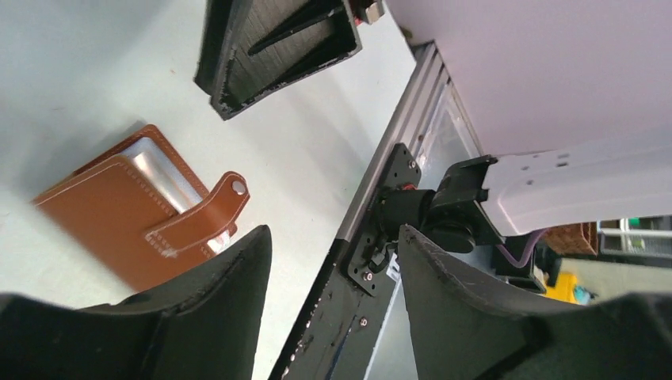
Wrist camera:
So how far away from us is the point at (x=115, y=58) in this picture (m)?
0.224 m
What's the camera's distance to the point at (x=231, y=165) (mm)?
285 mm
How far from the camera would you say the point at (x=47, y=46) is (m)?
0.198 m
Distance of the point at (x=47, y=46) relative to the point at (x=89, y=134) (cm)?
5.4 cm
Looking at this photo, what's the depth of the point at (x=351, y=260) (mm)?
378 mm
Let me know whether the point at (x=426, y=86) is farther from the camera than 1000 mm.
no
